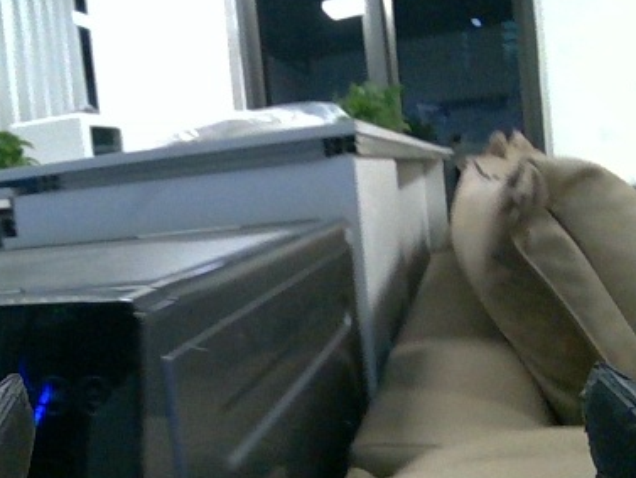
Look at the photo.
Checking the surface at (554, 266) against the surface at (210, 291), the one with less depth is the surface at (210, 291).
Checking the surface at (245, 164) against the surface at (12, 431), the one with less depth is the surface at (12, 431).
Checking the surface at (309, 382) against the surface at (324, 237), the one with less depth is the surface at (309, 382).
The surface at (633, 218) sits 0.61 m from the camera.
